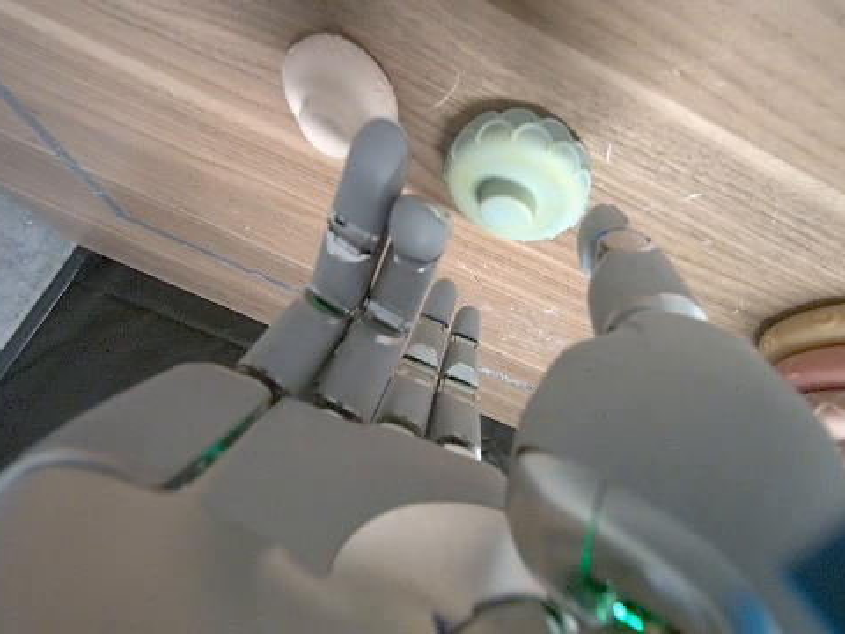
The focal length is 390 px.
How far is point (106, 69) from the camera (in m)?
0.22
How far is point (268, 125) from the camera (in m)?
0.22
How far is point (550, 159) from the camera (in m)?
0.15
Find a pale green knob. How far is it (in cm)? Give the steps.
Position in the image: (518, 173)
Endpoints: (446, 156), (589, 192)
Apparent size = √((589 - 446)² + (192 - 156)²) = 147 px
Actual size ≈ 6.1 cm
Depth = focal length · actual size / apparent size = 390 · 6.1 / 147 = 16.2 cm
